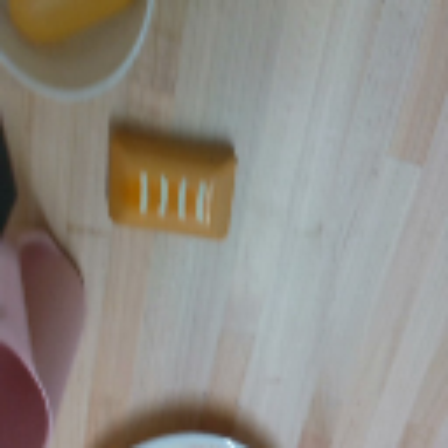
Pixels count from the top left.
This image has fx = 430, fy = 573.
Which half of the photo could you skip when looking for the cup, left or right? Right.
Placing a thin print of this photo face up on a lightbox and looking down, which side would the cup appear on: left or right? Left.
